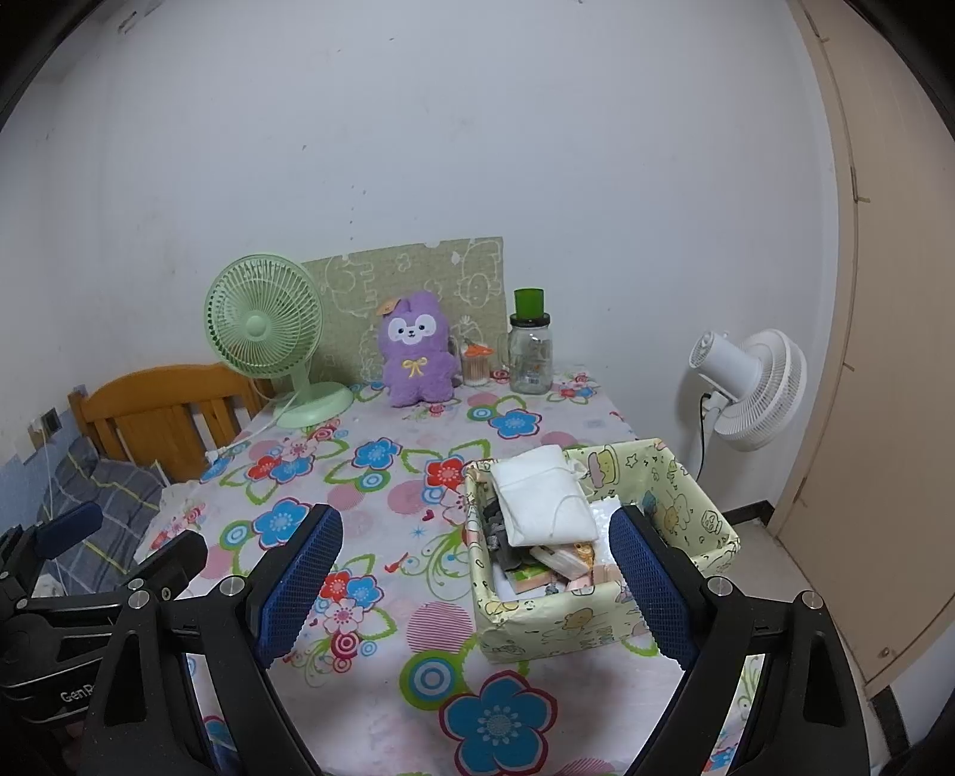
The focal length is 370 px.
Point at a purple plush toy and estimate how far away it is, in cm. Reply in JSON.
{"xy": [412, 335], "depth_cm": 65.6}
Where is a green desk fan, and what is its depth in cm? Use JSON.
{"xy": [263, 305], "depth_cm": 49.2}
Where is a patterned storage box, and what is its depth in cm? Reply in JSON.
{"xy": [641, 473], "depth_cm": 34.3}
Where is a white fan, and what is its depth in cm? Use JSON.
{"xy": [757, 378], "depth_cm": 60.8}
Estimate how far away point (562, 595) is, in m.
0.197
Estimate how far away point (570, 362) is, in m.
0.794
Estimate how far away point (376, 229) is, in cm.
65.2
